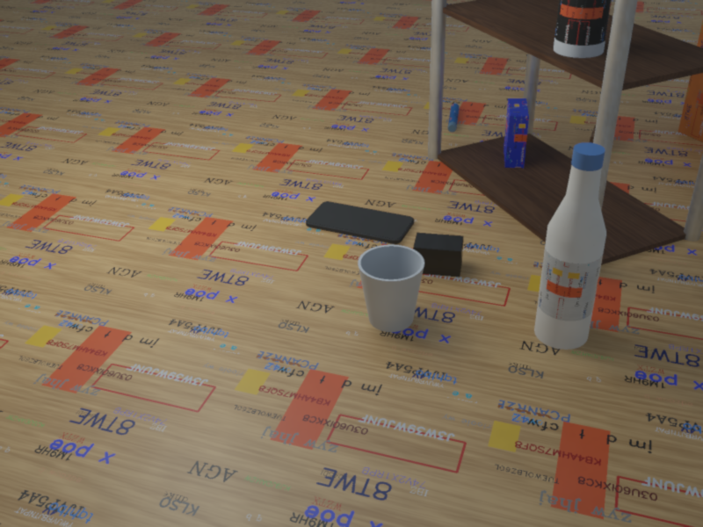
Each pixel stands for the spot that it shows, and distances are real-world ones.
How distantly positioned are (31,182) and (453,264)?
28.31 inches

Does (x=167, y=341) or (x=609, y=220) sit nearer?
(x=167, y=341)

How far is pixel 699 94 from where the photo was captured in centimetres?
127.2

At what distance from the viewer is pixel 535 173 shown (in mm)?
1200

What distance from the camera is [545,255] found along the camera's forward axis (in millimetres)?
821

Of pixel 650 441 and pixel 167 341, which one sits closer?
pixel 650 441

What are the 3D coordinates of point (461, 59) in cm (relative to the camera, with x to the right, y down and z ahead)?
(24.4, -45.1, 168.8)

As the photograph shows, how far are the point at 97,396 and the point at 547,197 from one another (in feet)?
2.264

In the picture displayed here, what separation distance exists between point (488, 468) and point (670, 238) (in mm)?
490

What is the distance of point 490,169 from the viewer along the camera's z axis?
47.94 inches

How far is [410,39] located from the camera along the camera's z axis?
5.953 feet

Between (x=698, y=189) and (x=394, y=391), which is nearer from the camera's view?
(x=394, y=391)

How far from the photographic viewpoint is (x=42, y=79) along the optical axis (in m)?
1.658

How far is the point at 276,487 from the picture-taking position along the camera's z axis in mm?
704

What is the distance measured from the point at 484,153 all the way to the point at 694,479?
690mm

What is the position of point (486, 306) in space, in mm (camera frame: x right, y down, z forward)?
(163, 53, 926)

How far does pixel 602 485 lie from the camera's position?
2.282ft
